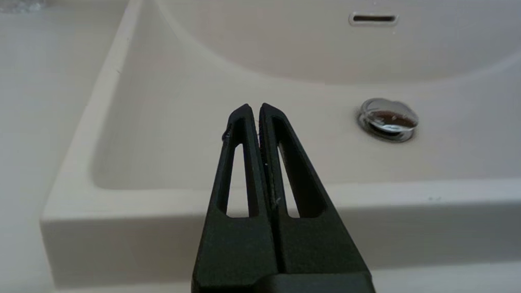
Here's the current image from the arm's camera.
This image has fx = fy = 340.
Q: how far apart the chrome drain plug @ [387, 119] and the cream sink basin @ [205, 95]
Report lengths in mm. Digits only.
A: 215
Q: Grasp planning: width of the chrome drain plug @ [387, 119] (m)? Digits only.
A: 0.066
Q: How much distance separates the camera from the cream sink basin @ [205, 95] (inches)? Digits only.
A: 14.9
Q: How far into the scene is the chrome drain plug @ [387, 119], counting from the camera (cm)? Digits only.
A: 39.0
